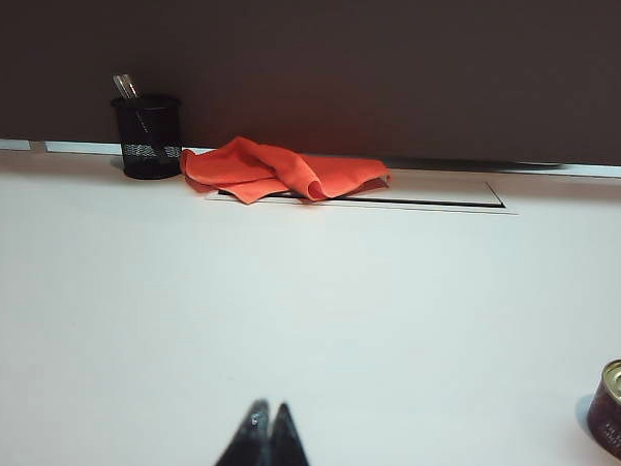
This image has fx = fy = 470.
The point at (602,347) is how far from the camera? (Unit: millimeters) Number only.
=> 366
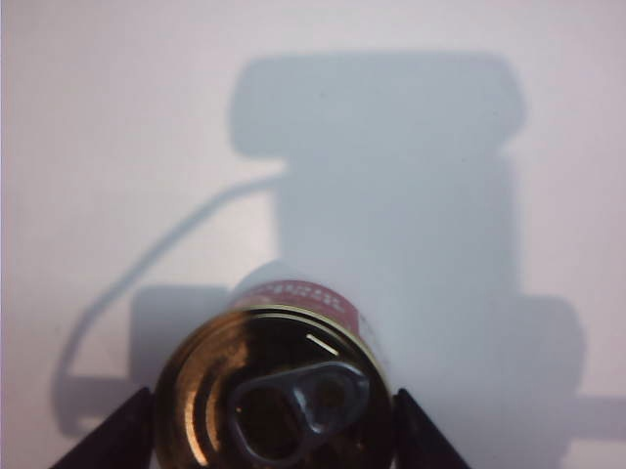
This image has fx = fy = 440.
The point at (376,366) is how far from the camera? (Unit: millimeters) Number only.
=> 98
